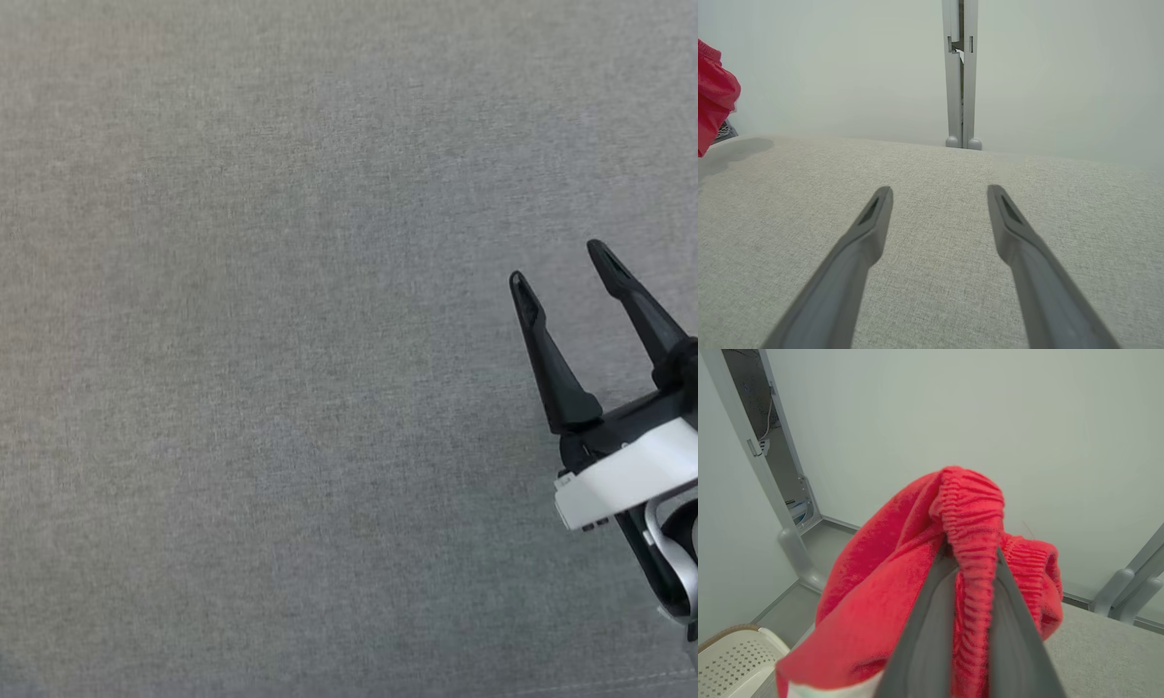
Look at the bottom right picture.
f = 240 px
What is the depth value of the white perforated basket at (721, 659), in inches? about 21.1 inches
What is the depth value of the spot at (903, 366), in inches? about 17.7 inches
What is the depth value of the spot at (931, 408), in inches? about 18.8 inches
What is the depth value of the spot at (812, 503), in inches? about 32.9 inches
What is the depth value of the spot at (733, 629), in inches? about 21.8 inches
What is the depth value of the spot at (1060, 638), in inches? about 12.1 inches
